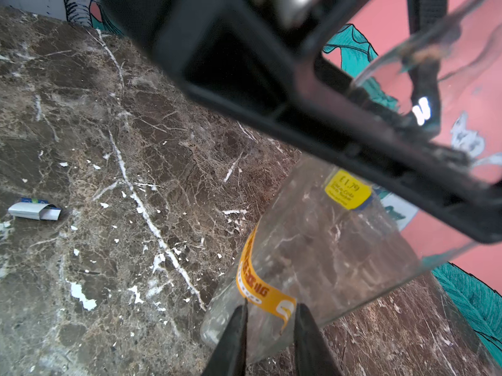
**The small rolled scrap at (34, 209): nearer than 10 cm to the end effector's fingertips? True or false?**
False.

